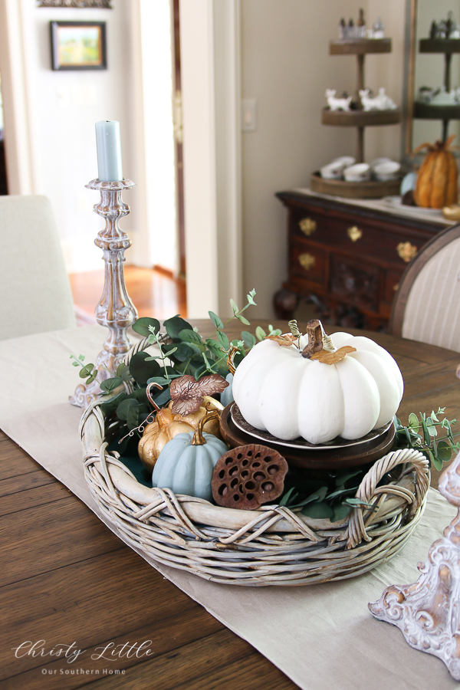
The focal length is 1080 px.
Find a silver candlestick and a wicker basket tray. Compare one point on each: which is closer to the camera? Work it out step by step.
Silver candlestick: pixel (113, 288), depth ~ 209.4 cm
Wicker basket tray: pixel (257, 530), depth ~ 149.5 cm
Comparison: 149.5 < 209.4
Closer: wicker basket tray
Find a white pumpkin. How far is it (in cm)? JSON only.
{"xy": [318, 389], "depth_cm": 156.2}
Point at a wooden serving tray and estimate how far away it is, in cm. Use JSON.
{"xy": [310, 453], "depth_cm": 156.4}
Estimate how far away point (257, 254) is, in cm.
479.1
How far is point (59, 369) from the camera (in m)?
2.459
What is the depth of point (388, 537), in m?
1.581
